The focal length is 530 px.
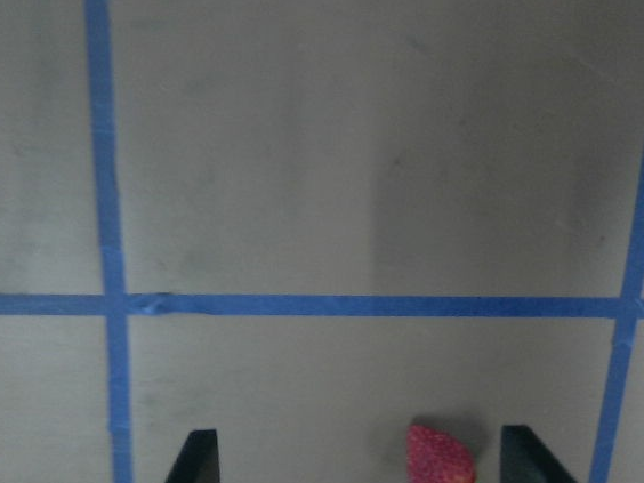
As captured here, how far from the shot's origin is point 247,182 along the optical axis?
0.746ft

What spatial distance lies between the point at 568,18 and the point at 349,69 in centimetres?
9.2

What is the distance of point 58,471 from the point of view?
249 mm

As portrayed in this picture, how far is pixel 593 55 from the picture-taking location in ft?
0.73

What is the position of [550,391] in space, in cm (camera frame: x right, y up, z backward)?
(10.9, -7.2, -25.3)

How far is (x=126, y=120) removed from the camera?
0.22 meters

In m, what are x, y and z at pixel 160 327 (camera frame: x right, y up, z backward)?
(-0.073, -0.039, -0.238)

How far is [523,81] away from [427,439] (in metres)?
0.16

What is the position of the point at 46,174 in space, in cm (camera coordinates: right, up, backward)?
(-11.6, 2.8, -22.3)

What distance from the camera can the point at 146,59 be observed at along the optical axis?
0.22m

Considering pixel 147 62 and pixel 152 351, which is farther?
pixel 152 351

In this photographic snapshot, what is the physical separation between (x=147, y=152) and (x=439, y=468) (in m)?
0.18

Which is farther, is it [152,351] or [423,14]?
[152,351]

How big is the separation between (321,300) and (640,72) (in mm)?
167

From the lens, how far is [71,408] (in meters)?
0.24

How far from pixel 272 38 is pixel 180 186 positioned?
72 mm

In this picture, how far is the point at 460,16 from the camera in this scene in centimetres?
21.8

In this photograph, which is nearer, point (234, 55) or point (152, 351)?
point (234, 55)

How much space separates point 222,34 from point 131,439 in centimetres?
18.7

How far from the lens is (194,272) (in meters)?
0.23

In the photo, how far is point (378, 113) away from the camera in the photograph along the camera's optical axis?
22.4 centimetres
